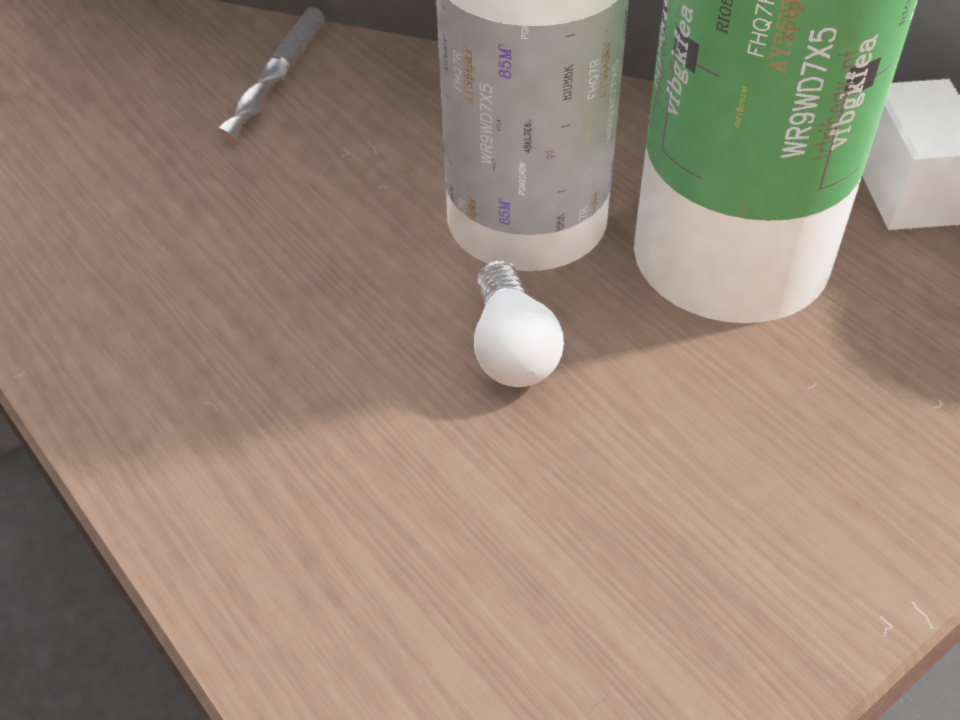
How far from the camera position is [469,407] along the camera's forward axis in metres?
0.306

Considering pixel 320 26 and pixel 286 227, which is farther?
pixel 320 26

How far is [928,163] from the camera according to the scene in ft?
1.078

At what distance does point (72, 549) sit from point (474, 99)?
1154 mm

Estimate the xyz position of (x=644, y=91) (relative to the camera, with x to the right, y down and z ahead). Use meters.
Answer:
(0.059, -0.096, 0.398)

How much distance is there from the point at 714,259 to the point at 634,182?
66 mm

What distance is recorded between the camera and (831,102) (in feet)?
0.876

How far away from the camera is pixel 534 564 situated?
10.79 inches

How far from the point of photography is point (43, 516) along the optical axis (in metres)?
1.339

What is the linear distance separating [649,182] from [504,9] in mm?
69

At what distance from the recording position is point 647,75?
0.401m

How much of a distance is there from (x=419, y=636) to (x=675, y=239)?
5.16 inches

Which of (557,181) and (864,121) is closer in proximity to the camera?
(864,121)

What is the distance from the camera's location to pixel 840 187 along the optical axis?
0.293 m

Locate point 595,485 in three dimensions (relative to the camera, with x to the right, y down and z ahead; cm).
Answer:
(3.0, 3.2, 28.9)

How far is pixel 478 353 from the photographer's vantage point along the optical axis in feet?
0.987

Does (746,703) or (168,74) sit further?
(168,74)

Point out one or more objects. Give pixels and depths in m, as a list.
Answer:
- bulb (514, 330): 0.293 m
